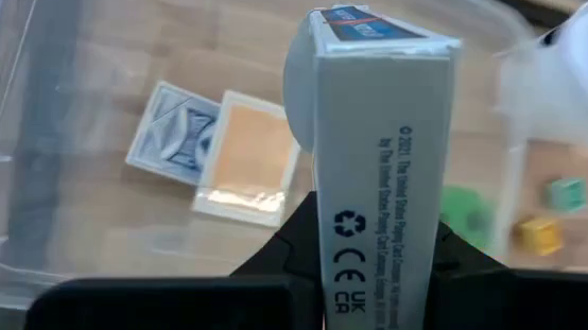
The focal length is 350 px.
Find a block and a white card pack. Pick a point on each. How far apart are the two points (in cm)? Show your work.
Block: pixel (539, 230), depth ≈ 36.5 cm
White card pack: pixel (176, 129), depth ≈ 25.4 cm
Difference in the image plane ≈ 35.8 cm
Depth difference = 36.5 - 25.4 = 11.1 cm
Straight-line distance = sqrt(difference in the image plane^2 + depth difference^2) = sqrt(35.8^2 + 11.1^2) = 37.5 cm
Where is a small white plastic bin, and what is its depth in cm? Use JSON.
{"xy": [113, 20], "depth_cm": 26.6}
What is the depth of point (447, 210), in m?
0.261
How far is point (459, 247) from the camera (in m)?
0.068
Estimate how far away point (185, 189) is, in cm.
28.2
